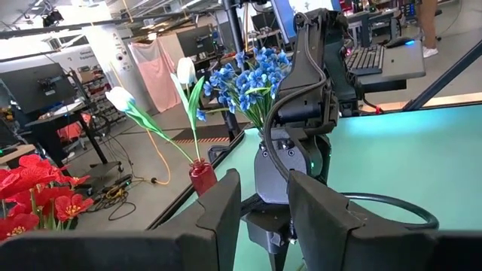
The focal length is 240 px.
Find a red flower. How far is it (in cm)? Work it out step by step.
Position in the image: (71, 206)
Opposite edges: (73, 195), (75, 215)
Apparent span = √((75 − 73)² + (215 − 195)²) = 20 px
Actual span ≈ 1.9 cm
Distance from the camera = focal length × actual span / apparent span = 240 × 1.9 / 20 = 22.8 cm
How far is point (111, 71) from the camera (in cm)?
498.1
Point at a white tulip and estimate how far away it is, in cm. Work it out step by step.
Position in the image: (119, 96)
Opposite edges: (112, 88), (127, 105)
Apparent span = √((127 − 112)² + (105 − 88)²) = 23 px
Actual span ≈ 3.6 cm
Distance from the camera = focal length × actual span / apparent span = 240 × 3.6 / 23 = 37.6 cm
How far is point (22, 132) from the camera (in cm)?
260.4
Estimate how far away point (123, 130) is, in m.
4.850
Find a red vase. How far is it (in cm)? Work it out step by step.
Position in the image: (203, 178)
Opposite edges: (191, 180), (213, 170)
Apparent span = √((213 − 191)² + (180 − 170)²) = 24 px
Actual span ≈ 5.0 cm
Distance from the camera = focal length × actual span / apparent span = 240 × 5.0 / 24 = 50.0 cm
